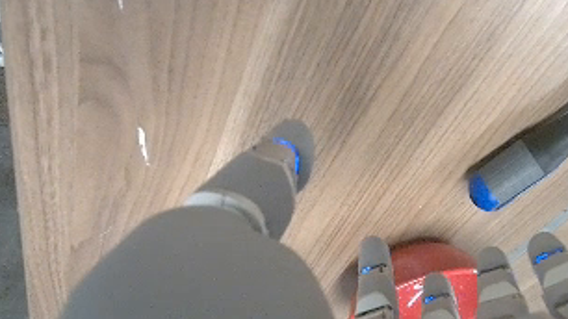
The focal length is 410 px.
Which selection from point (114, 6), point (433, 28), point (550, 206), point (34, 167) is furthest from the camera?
point (550, 206)

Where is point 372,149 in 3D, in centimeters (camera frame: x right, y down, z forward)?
(6.3, -0.5, 29.1)

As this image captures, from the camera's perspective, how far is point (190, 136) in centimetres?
26.3

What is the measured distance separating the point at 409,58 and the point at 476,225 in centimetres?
20.8

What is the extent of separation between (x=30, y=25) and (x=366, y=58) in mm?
163

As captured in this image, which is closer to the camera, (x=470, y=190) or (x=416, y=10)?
(x=416, y=10)

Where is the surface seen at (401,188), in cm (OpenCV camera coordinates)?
(9.6, 2.2, 32.6)

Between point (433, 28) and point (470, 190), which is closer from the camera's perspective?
point (433, 28)

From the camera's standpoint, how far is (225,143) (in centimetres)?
27.1

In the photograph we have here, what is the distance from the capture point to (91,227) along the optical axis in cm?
30.6

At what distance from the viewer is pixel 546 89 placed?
0.904 feet

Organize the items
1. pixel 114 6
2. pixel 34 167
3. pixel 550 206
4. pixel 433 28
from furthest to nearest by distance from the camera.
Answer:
pixel 550 206 > pixel 34 167 > pixel 433 28 > pixel 114 6

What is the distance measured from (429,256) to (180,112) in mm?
234

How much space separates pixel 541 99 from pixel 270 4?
198 millimetres

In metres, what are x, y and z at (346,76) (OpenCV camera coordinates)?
(0.038, -0.042, 0.249)

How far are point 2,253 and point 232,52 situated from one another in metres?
1.113

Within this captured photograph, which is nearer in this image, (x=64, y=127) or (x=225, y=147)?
(x=64, y=127)

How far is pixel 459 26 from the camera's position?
0.776 feet

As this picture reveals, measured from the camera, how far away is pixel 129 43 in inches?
8.71

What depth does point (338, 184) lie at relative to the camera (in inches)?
12.30

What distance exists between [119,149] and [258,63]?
0.098m

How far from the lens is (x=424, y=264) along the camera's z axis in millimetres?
338

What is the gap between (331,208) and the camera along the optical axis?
0.330 meters
